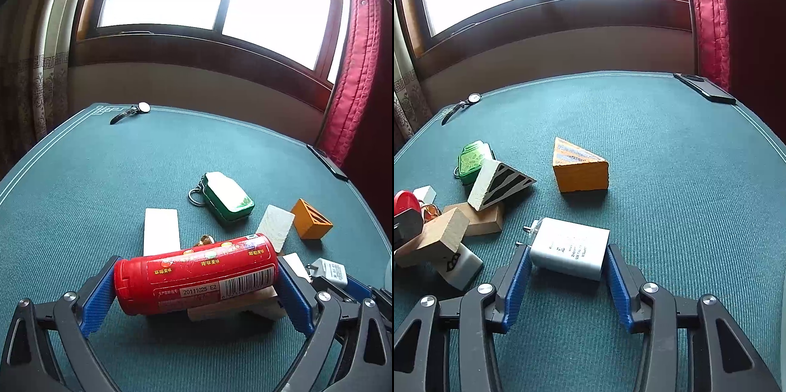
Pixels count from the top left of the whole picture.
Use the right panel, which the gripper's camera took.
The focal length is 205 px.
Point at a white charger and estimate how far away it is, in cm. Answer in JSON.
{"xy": [570, 253], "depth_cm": 11.0}
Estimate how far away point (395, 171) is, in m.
0.290
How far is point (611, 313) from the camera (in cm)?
10.4
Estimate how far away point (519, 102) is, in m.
0.351
